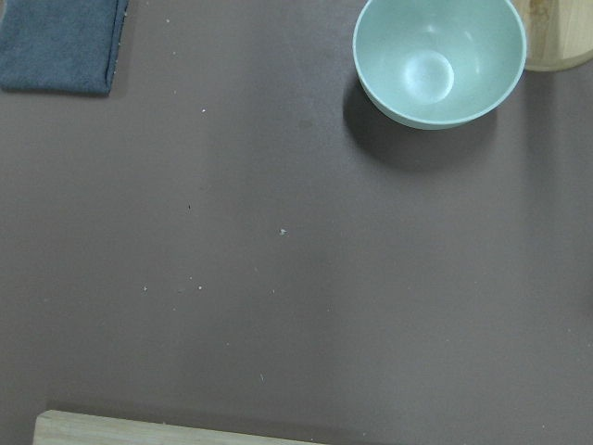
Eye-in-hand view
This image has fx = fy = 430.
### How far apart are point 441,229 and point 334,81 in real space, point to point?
Approx. 16.8 centimeters

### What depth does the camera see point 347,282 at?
Approx. 37.3 centimeters

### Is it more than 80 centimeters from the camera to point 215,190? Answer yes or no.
No

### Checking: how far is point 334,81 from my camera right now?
Approx. 40.1 centimeters

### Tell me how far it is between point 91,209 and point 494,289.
Approx. 36.9 centimeters

